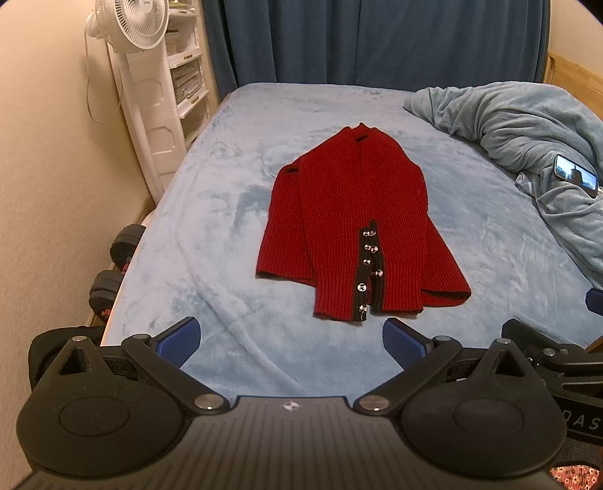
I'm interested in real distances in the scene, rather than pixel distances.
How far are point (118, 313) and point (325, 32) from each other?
1.484 metres

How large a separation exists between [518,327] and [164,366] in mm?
180

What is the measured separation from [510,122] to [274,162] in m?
0.759

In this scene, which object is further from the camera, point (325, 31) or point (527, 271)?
point (325, 31)

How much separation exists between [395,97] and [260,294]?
4.194 ft

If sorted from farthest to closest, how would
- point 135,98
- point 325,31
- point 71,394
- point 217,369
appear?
1. point 325,31
2. point 135,98
3. point 217,369
4. point 71,394

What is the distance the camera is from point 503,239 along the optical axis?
1.645 ft

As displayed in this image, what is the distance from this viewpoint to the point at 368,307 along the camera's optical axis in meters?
0.401

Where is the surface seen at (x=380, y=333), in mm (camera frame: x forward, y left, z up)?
(373, -125, -117)

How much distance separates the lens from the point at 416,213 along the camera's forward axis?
1.651ft

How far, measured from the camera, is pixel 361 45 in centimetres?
118.2

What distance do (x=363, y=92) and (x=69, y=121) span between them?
1313mm

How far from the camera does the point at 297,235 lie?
49.7 cm

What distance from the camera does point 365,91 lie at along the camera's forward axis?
1245 mm

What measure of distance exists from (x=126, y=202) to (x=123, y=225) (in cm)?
10.9

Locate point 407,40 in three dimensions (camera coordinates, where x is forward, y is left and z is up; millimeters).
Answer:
(1086, -607, 1111)

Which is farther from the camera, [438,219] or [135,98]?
[135,98]

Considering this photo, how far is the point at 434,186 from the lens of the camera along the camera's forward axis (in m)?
0.640

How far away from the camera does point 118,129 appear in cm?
94.6

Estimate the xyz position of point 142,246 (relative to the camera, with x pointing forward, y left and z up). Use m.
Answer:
(0.504, 0.298, 0.007)

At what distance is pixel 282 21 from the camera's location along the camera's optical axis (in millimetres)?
1066

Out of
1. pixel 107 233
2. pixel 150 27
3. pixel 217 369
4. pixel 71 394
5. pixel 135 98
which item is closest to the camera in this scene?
pixel 71 394

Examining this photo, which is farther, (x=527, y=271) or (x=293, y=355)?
(x=527, y=271)
